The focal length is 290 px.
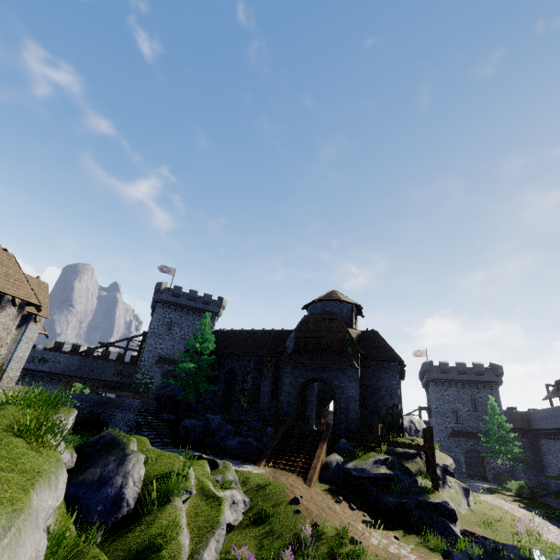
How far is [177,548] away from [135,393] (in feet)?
131

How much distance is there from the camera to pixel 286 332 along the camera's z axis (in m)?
30.7

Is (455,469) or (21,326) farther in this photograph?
(455,469)

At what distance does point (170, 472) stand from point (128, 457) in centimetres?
191

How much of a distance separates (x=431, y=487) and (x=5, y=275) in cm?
2954

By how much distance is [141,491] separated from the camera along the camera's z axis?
8479mm

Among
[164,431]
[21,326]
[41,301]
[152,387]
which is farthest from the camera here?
[152,387]

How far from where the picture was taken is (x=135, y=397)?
38446mm

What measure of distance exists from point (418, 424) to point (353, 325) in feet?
40.1

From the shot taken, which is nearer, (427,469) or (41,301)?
(427,469)

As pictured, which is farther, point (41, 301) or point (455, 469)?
point (455, 469)

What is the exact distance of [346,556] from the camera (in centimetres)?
1043

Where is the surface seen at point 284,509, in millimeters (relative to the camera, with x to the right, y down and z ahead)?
(170, 9651, 12133)

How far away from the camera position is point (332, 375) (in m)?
23.1

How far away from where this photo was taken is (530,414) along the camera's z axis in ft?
150

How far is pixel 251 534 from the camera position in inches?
420

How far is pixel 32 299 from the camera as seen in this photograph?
20429 millimetres

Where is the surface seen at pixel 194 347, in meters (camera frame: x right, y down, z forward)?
(-8.22, 6.63, 27.96)

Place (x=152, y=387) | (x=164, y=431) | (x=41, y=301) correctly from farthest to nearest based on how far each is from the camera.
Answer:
(x=152, y=387) > (x=41, y=301) > (x=164, y=431)

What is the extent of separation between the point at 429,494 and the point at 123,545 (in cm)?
1540

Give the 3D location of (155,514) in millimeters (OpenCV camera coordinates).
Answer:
(-3264, 6198, 7586)

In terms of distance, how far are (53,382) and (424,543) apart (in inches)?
1777

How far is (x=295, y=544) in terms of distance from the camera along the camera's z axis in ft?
33.8
